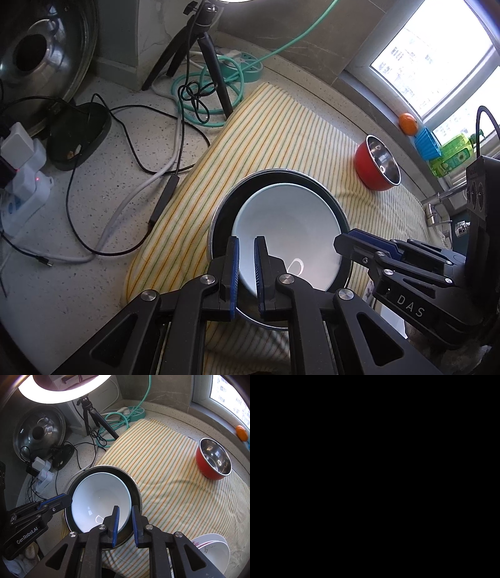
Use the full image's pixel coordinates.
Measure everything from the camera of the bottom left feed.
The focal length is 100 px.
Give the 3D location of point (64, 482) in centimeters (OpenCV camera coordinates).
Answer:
(-23.0, -0.3, 30.9)

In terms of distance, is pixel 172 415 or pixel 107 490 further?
pixel 172 415

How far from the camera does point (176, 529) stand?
164 millimetres

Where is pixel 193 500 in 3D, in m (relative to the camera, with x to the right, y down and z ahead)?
(0.150, 0.038, 0.174)

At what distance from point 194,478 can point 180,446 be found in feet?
0.329

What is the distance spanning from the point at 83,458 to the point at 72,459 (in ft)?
0.213

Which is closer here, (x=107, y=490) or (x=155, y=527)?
(x=155, y=527)

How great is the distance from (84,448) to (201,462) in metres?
0.394

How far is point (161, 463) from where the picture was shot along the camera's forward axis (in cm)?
21.9

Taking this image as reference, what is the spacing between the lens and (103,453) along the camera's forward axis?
0.314 metres

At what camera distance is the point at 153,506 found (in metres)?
0.193

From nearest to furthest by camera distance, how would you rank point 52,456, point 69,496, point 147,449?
point 69,496
point 147,449
point 52,456

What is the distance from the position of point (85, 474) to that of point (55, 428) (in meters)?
0.419

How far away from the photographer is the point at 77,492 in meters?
0.160

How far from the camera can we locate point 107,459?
256mm

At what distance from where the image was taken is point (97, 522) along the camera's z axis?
0.159m

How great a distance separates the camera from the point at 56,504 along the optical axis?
0.108 meters
